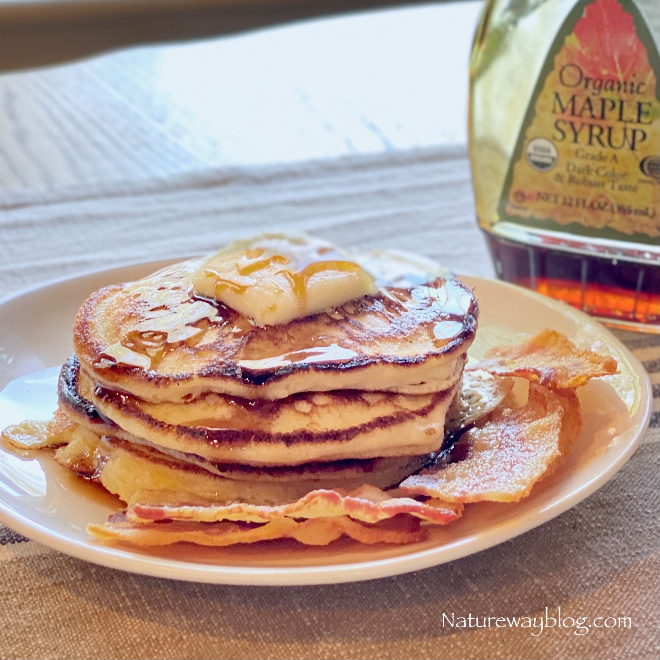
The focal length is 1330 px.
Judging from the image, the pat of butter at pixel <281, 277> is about 5 centimeters long.
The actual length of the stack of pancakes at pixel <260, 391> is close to 11 centimeters.
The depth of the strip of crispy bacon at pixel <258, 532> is 33 centimeters.
